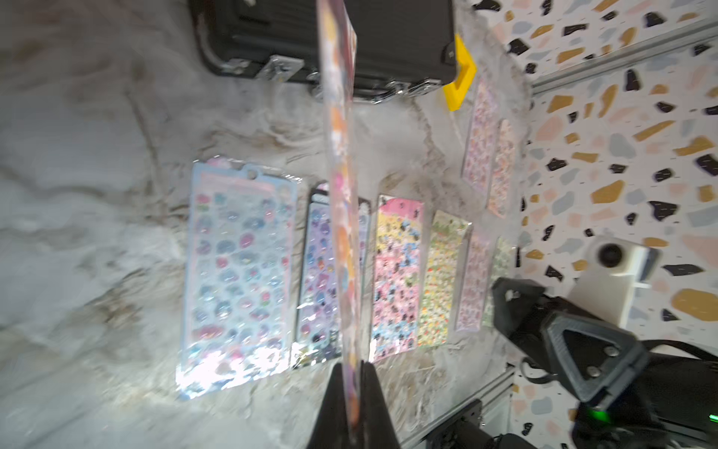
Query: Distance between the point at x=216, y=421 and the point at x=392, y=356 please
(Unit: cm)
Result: 23.4 cm
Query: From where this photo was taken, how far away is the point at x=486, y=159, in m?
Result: 0.517 m
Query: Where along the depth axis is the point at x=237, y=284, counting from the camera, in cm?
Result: 23.1 cm
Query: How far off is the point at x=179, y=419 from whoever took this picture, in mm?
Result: 210 mm
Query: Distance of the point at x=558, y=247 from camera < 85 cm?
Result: yes
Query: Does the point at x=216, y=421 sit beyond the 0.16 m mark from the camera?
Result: yes
